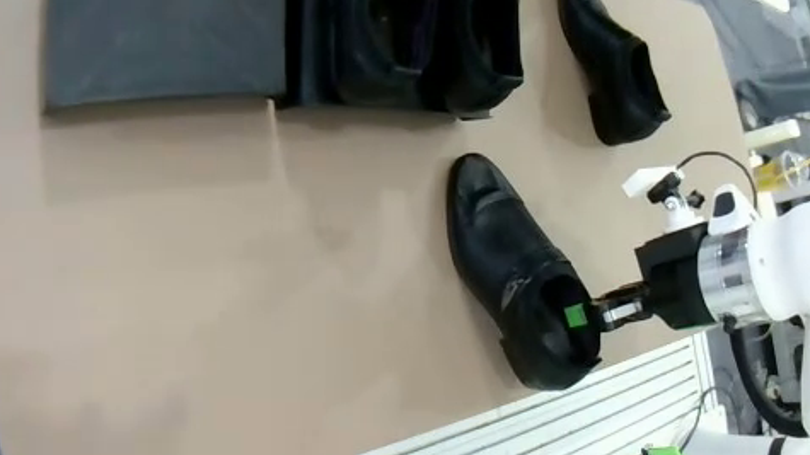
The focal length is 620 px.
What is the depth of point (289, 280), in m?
0.56
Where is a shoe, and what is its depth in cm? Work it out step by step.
Location: (532, 292)
Endpoints: (455, 162), (578, 380)
Span in pixels = sqrt((578 - 455)**2 + (380 - 162)**2) = 250 px
Physical span ~ 26.9 cm
Depth = focal length * physical span / span in pixels = 620 * 26.9 / 250 = 66.7 cm
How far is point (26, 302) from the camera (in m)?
0.42
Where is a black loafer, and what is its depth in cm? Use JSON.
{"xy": [474, 75], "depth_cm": 53.2}
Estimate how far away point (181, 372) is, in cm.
49.7
